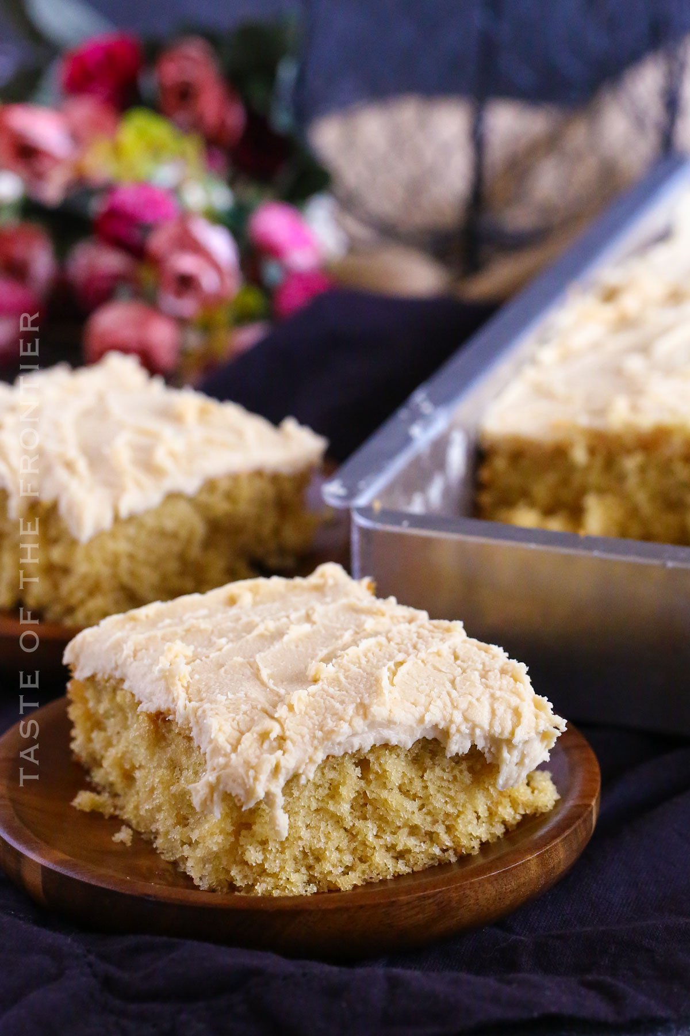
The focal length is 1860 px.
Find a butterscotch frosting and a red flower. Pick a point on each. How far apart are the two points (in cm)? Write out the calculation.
Butterscotch frosting: at (313, 680), depth ≈ 35.5 cm
Red flower: at (199, 93), depth ≈ 70.7 cm
Offset across the image ≈ 19.8 cm
Depth offset = 70.7 − 35.5 = 35.2 cm
Distance = √(offset across the image² + depth offset²) = √(19.8² + 35.2²) = 40.4 cm
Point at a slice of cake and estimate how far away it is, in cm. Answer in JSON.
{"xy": [305, 734], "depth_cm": 34.0}
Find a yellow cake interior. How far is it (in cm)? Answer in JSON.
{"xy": [321, 810], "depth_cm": 34.8}
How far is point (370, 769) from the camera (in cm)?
35.1
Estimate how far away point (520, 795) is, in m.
0.358
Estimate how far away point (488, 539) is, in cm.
41.9
